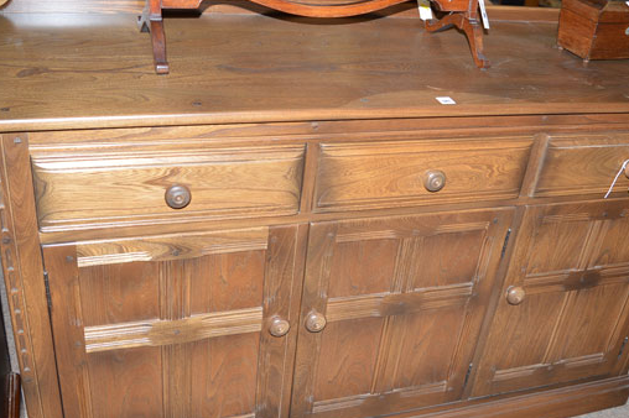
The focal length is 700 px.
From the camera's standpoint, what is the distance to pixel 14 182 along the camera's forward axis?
1.26m

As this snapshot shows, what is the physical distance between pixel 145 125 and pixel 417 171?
0.57 m

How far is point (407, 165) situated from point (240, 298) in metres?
0.46

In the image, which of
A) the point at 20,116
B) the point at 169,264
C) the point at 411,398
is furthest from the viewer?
the point at 411,398

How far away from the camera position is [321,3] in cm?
173

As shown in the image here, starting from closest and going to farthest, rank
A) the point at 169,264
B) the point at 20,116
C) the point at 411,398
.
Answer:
the point at 20,116 < the point at 169,264 < the point at 411,398

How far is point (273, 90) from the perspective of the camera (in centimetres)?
141

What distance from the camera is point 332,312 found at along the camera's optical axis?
1620 millimetres

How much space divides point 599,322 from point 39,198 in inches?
59.4

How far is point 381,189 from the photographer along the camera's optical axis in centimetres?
149

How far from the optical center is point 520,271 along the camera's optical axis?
174 centimetres

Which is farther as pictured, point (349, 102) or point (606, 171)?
point (606, 171)

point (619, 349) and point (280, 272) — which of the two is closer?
point (280, 272)

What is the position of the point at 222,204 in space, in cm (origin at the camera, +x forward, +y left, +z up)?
(140, 18, 1)

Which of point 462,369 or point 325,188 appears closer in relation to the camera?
point 325,188

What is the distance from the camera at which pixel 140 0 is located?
5.44 ft

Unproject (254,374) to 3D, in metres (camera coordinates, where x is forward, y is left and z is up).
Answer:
(1.65, 0.14, -0.39)

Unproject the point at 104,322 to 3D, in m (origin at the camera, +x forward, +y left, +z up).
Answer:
(1.46, 0.43, -0.24)

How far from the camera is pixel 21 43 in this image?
1493 mm

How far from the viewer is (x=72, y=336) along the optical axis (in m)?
1.46

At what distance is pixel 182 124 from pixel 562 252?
1.03m

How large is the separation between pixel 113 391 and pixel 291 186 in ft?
2.02

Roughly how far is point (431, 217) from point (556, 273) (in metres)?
0.45
